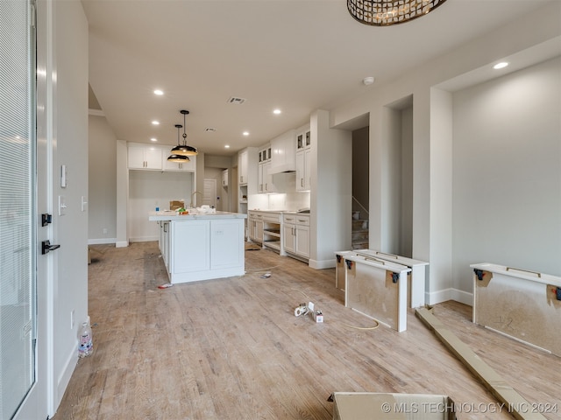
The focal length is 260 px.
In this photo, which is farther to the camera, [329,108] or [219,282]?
[329,108]

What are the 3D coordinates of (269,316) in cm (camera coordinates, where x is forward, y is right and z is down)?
(256, -11, 106)

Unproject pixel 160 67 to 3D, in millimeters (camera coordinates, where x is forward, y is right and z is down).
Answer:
(3029, -1413, -1682)

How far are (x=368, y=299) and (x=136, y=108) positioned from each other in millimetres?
4593

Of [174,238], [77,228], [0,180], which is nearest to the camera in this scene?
[0,180]

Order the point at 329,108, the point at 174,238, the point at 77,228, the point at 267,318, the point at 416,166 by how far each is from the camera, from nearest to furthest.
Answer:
the point at 77,228
the point at 267,318
the point at 416,166
the point at 174,238
the point at 329,108

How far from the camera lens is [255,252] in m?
5.84

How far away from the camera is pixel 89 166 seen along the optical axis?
6.61 meters

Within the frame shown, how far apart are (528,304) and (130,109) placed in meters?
5.71

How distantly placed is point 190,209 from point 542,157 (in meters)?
4.89

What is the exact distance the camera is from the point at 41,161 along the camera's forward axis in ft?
4.13

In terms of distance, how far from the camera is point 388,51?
8.81 ft

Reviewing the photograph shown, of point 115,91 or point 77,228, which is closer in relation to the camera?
point 77,228

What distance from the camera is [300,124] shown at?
205 inches

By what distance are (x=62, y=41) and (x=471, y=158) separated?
12.1ft

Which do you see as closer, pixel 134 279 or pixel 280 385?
pixel 280 385

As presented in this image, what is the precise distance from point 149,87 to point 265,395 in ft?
12.7

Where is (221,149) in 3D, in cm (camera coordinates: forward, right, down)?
(765, -176, -182)

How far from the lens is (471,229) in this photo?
2.86 metres

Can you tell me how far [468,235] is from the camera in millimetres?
2881

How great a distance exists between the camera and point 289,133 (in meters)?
5.58

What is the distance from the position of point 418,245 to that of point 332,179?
6.24 feet

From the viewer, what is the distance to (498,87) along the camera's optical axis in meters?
2.62
